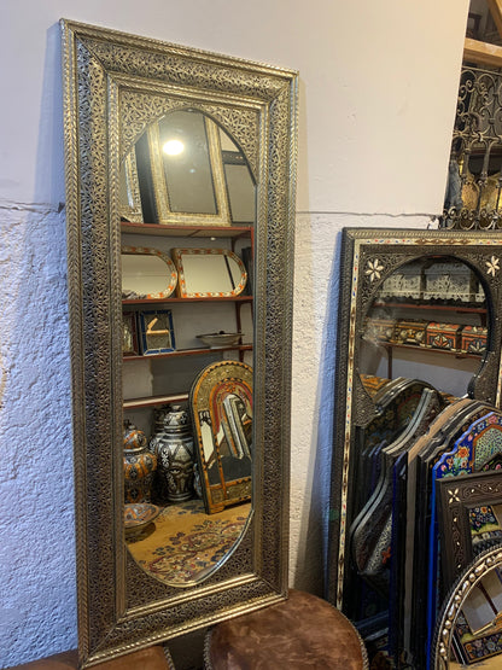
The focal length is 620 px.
Input: Could you tell me the width of the embossed silver mirror frame located at (95, 328)?
1. 2.14 meters 2. 1.07 meters 3. 0.53 meters
Output: 3
Input: Give the true size of the embossed silver mirror frame located at (95, 328) along its longest axis.
1. 2.32 meters 2. 1.45 meters
Output: 2
